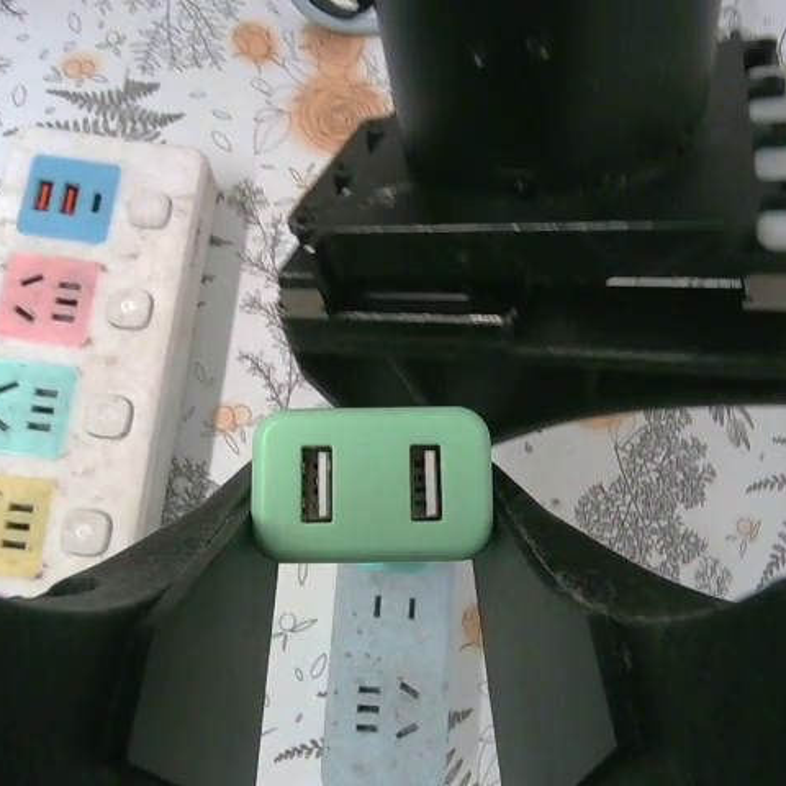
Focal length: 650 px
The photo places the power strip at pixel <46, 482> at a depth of 23 cm.
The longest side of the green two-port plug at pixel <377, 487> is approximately 4 cm.
